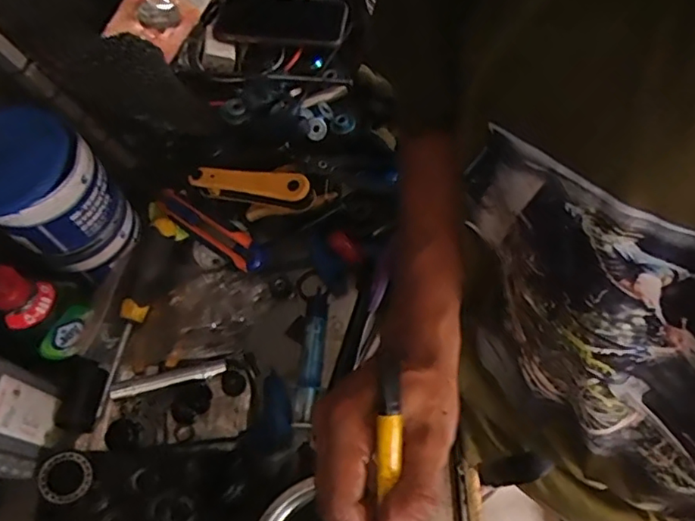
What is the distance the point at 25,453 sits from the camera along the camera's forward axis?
0.501 meters

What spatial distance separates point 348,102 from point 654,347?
1.406ft

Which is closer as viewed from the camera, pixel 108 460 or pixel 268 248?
pixel 108 460

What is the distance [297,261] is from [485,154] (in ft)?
1.174

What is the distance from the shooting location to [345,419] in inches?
12.16

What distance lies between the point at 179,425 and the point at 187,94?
32.2 centimetres

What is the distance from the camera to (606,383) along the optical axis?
290 mm

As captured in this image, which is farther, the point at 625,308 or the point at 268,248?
the point at 268,248

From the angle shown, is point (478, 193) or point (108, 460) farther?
point (108, 460)

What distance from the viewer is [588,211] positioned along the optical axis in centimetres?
23.0

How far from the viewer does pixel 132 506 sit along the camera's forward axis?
523mm

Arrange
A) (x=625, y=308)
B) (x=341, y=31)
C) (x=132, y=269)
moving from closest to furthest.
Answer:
(x=625, y=308)
(x=132, y=269)
(x=341, y=31)

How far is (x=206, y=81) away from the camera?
655mm

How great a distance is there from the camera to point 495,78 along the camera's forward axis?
239mm

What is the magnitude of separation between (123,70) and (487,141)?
0.401m

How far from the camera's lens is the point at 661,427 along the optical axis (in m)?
0.304

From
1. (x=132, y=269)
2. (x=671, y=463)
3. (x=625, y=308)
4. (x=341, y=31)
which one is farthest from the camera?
(x=341, y=31)

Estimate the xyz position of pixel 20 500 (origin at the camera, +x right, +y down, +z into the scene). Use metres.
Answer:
(-0.293, 0.216, 0.535)

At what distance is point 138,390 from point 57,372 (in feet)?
0.237

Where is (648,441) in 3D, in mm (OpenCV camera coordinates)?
(173, 104, 317)

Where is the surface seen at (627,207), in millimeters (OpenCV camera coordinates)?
(111, -21, 217)

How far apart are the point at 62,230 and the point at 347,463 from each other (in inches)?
13.55

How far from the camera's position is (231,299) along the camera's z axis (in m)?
0.589
